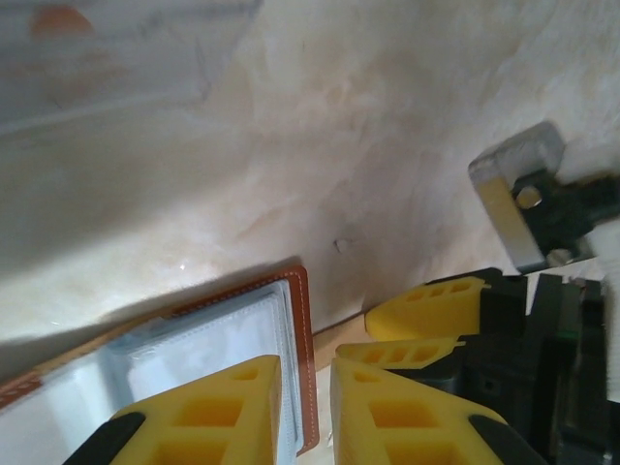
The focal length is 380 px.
Is pixel (380, 53) less than 70 mm out from the lens?
Answer: Nope.
Which is closest to the camera between pixel (92, 129) and pixel (334, 97)?
Answer: pixel (92, 129)
What distance is pixel (583, 46) from the camera at? Use millimetres. Just the number.
Answer: 282
Report the depth value at pixel (104, 239). Use millimetres. Just the number.
Answer: 119
How much distance separates the camera from pixel (566, 325)? Use millimetres. Just the number.
Answer: 127
